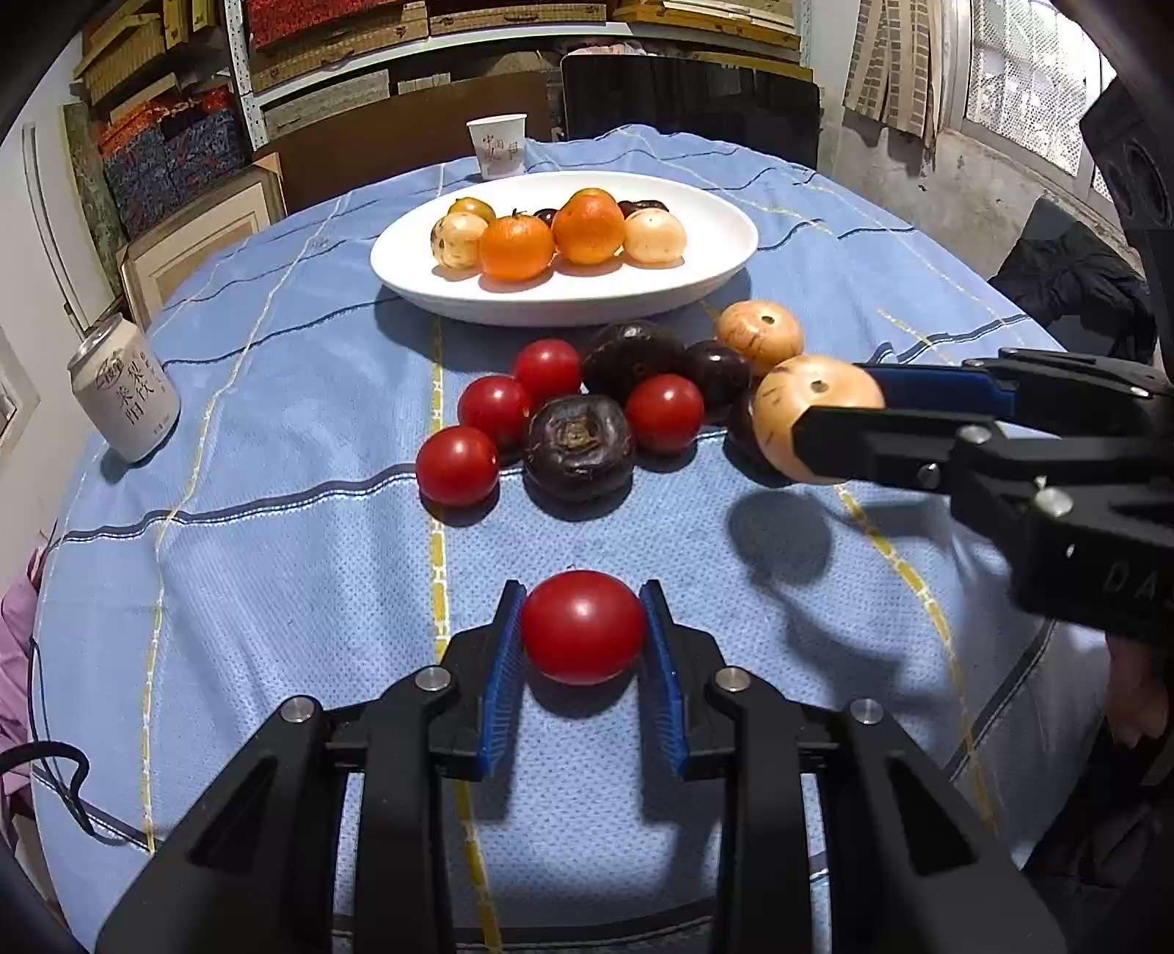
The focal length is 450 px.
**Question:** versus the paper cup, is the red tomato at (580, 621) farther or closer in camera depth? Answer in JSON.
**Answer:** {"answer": "closer"}

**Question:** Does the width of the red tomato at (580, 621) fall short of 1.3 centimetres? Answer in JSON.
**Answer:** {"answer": false}

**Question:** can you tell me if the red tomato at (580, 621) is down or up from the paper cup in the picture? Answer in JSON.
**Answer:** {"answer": "down"}

